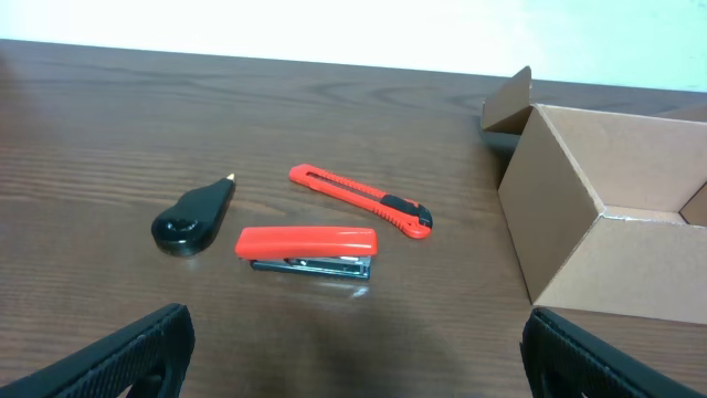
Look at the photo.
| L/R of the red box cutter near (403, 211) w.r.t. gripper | Right. |
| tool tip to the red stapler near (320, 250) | 16 cm. |
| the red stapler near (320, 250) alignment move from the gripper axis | 2 cm left / 7 cm down. |
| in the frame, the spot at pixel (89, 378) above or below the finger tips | Below. |
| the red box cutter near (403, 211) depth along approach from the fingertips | 21 cm. |
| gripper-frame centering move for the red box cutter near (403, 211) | 4 cm right / 8 cm down. |
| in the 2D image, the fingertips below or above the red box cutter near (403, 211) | Below. |
